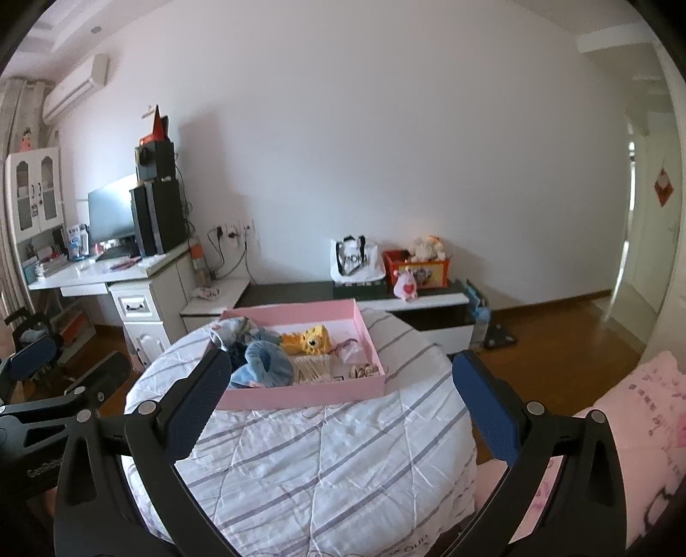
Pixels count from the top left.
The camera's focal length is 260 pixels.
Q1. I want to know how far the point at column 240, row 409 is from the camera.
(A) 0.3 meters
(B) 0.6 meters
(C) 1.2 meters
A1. A

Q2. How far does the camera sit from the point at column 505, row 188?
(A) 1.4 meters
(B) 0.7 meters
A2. A

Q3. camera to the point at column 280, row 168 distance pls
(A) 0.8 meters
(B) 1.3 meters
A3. B

